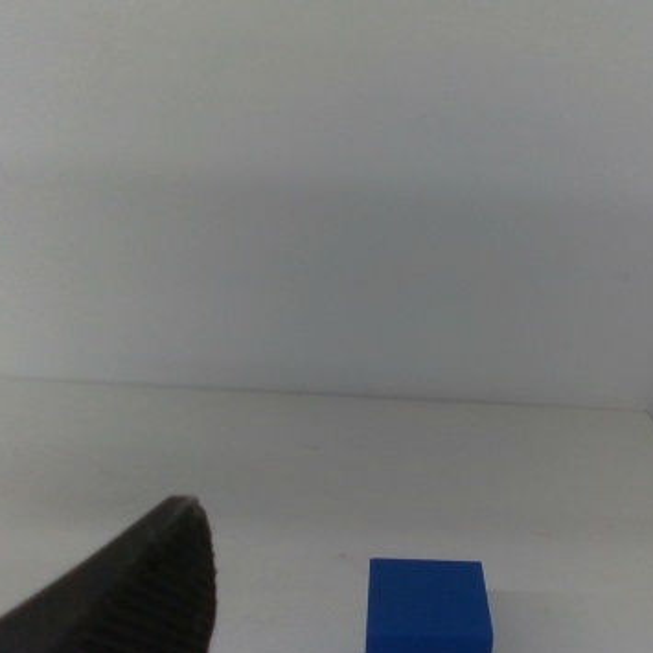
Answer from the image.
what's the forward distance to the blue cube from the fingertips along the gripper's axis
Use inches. 6.8
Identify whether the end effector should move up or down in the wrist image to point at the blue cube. down
